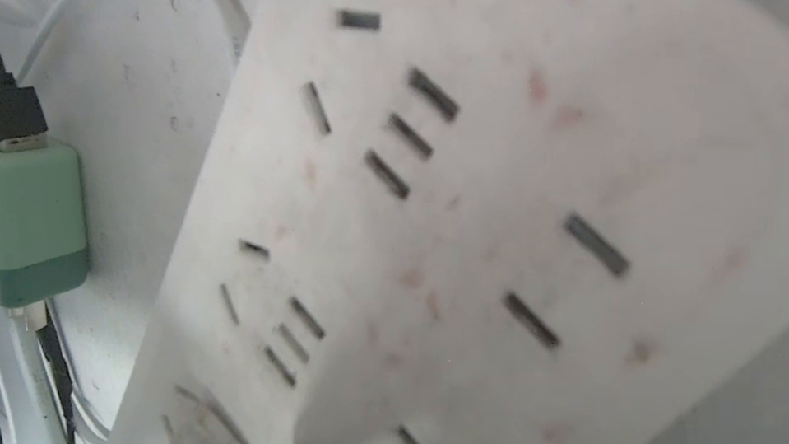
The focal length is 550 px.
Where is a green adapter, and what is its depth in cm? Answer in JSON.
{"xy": [19, 225], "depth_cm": 16.1}
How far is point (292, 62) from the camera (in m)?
0.09
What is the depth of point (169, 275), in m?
0.12
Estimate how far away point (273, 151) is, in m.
0.10
